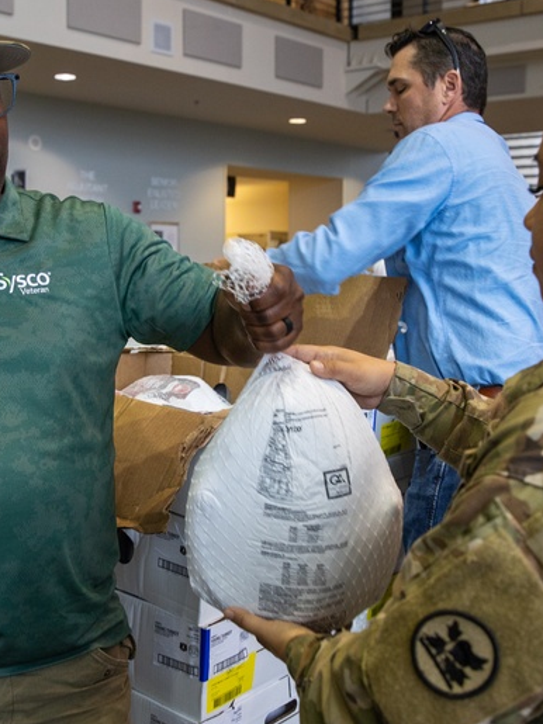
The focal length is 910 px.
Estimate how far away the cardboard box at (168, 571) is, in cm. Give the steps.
Edges: (170, 515), (214, 623)
True span ≈ 21.9 cm
Span in pixels = √((214 - 170)² + (623 - 515)²) = 117 px
Depth = focal length · true span / span in pixels = 910 · 21.9 / 117 = 170.3 cm
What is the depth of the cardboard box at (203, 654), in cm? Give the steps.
Edges: (131, 633), (286, 673)
True span ≈ 29.9 cm
Span in pixels = √((286 - 131)² + (673 - 633)²) = 160 px
Depth = focal length · true span / span in pixels = 910 · 29.9 / 160 = 170.1 cm
